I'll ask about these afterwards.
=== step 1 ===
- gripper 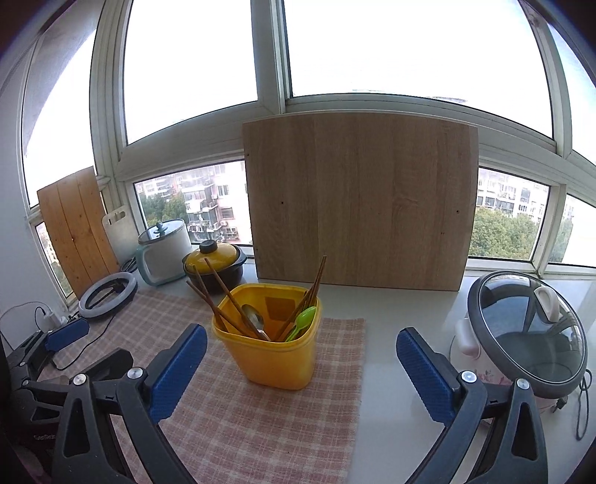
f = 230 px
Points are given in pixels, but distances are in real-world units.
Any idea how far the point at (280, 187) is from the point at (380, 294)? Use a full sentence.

The direct distance between the point at (280, 187) and the point at (380, 294) works out to 13.7 inches.

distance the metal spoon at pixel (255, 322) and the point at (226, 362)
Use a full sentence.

Between the metal spoon at pixel (255, 322) and the point at (226, 362), the distance is 4.5 inches.

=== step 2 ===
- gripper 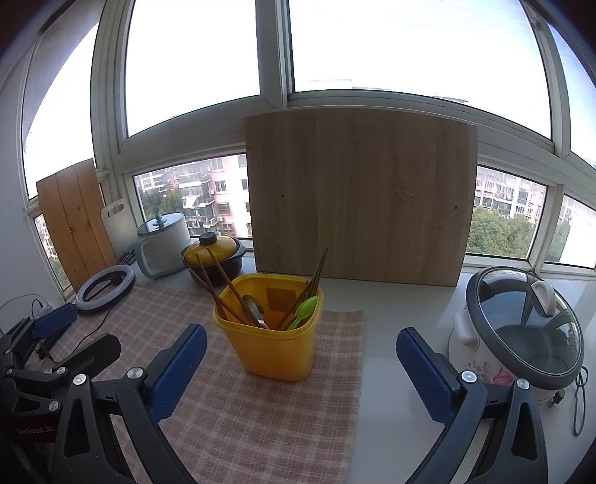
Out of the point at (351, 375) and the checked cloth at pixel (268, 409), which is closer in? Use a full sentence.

Comparing how far the point at (351, 375) and the checked cloth at pixel (268, 409) are from the camera, the nearer is the checked cloth at pixel (268, 409).

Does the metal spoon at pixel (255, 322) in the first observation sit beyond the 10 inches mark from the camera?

Yes

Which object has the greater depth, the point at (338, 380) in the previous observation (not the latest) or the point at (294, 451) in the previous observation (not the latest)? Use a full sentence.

Of the point at (338, 380) in the previous observation (not the latest) and the point at (294, 451) in the previous observation (not the latest), the more remote from the camera is the point at (338, 380) in the previous observation (not the latest).

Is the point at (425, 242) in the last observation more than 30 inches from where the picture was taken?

No

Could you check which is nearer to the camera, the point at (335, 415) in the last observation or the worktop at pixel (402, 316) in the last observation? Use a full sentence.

Of the point at (335, 415) in the last observation and the worktop at pixel (402, 316) in the last observation, nearest the camera position is the point at (335, 415) in the last observation.

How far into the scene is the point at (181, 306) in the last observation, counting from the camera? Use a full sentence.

Along the camera's viewing axis, the point at (181, 306) in the last observation is 19.9 inches out.

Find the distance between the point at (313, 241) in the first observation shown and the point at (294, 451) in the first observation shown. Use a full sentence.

Measured point to point, the point at (313, 241) in the first observation shown and the point at (294, 451) in the first observation shown are 17.4 inches apart.

